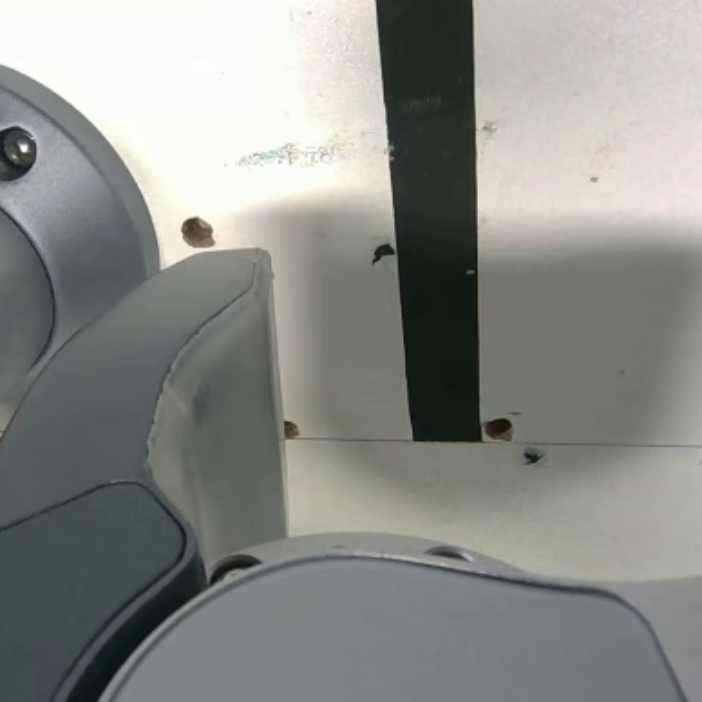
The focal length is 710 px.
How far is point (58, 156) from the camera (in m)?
0.17
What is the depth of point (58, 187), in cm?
17.4
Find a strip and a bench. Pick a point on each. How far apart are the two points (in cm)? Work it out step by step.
Strip: pixel (431, 158), depth ≈ 16.7 cm
Bench: pixel (628, 105), depth ≈ 15.2 cm
Offset across the image ≈ 4.0 cm
Depth offset = 16.7 − 15.2 = 1.5 cm
Distance = √(offset across the image² + depth offset²) = √(4.0² + 1.5²) = 4.3 cm
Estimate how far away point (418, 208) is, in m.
0.17
